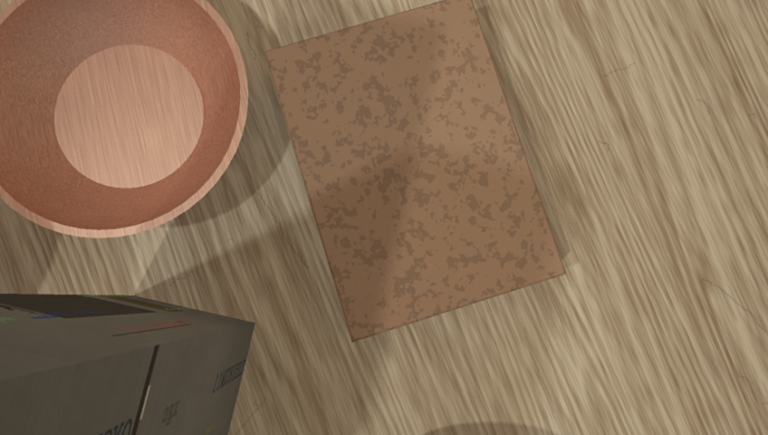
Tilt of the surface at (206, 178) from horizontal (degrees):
55
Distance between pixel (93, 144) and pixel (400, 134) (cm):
13.0
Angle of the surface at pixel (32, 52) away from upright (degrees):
41
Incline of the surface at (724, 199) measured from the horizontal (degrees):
0
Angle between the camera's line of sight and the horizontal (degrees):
83
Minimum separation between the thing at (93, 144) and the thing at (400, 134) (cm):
1.0
